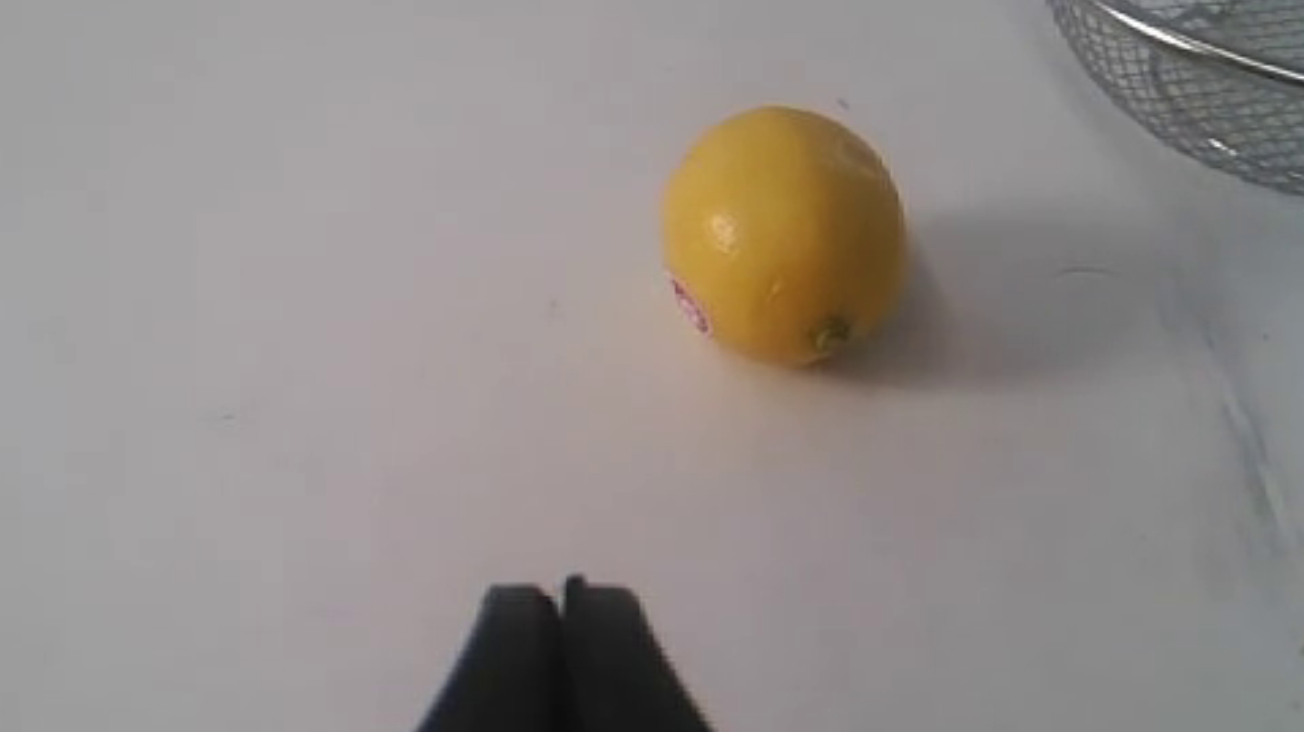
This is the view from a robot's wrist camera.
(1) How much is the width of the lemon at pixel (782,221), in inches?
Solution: 2 inches
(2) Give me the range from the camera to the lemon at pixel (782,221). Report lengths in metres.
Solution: 0.29 metres
